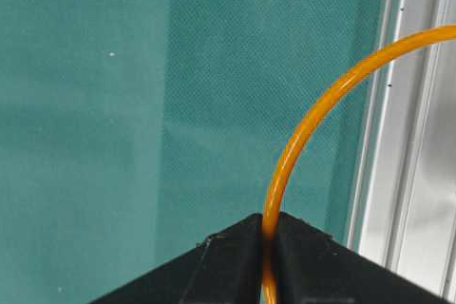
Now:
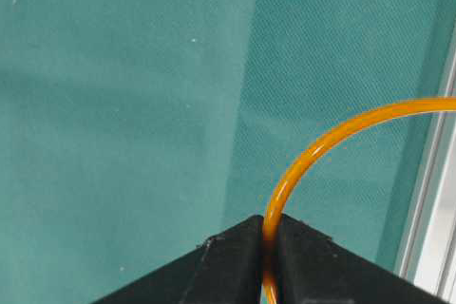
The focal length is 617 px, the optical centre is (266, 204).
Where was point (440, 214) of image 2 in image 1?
[373, 214]
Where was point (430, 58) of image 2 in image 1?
[356, 57]
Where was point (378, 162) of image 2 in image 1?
[312, 167]
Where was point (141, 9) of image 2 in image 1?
[55, 26]
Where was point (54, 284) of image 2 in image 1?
out of view
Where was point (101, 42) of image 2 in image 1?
[17, 61]
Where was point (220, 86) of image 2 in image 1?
[143, 99]
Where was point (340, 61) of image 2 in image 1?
[263, 66]
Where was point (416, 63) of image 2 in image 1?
[341, 63]
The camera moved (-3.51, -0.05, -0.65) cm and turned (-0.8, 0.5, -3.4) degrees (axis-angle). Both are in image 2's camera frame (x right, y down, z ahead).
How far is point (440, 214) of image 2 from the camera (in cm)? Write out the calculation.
Same point in image 1: (373, 214)
Lens distortion: small
Corrected for the turn = (373, 214) rotated by (0.8, -0.5, 3.4) degrees = (367, 212)
Parallax in x = 367 - 440 = -73 px
Pixels from centre = 367 - 266 = 101 px
Depth = (focal length × move right - pixels from centre × move ahead) / parallax = (617 × (-3.51) - 101 × (-0.65)) / (-73) = (-2165.67 - (-65.65)) / (-73) = -2100.02 / (-73) = 28.8 cm
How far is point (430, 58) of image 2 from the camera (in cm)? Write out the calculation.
Same point in image 1: (356, 57)
Lens distortion: small
Corrected for the turn = (356, 57) rotated by (0.8, -0.5, 3.4) degrees = (360, 54)
Parallax in x = 360 - 430 = -70 px
Pixels from centre = 360 - 266 = 94 px
Depth = (focal length × move right - pixels from centre × move ahead) / parallax = (617 × (-3.51) - 94 × (-0.65)) / (-70) = (-2165.67 - (-61.1)) / (-70) = -2104.57 / (-70) = 30.1 cm
